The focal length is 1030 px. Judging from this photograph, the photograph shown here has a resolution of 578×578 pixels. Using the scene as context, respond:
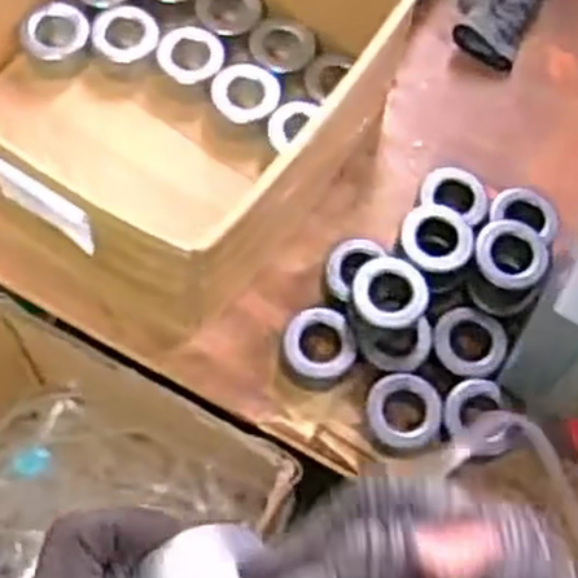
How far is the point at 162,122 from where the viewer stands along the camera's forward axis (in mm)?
928

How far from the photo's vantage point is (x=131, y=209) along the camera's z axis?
88.2cm

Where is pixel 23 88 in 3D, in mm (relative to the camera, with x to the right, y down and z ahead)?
(-243, -184, 928)

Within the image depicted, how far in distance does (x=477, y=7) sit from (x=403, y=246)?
0.923 ft

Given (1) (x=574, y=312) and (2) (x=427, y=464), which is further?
(2) (x=427, y=464)

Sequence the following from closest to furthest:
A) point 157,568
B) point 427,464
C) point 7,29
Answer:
1. point 157,568
2. point 427,464
3. point 7,29

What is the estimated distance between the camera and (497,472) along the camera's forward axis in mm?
809

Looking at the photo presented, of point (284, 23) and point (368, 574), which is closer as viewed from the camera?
point (368, 574)

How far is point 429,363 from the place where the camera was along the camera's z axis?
2.785ft

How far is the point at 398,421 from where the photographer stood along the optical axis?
0.822m

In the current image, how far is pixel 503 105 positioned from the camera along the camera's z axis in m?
0.978

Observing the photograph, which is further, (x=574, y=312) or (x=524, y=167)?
(x=524, y=167)

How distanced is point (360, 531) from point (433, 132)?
686 millimetres

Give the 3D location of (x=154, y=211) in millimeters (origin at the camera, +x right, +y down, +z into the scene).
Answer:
(-116, -67, 881)

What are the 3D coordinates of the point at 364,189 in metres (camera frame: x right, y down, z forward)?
(0.068, -0.089, 0.922)

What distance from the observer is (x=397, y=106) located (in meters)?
0.970

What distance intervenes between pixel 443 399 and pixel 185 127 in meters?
0.333

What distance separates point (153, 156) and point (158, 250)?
0.737 feet

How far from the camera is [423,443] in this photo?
0.815 m

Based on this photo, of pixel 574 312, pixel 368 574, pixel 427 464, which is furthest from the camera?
pixel 427 464

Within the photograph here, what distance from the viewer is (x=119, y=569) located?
0.408 m

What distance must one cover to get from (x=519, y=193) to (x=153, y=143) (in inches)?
12.94

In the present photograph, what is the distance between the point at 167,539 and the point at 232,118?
0.567 metres
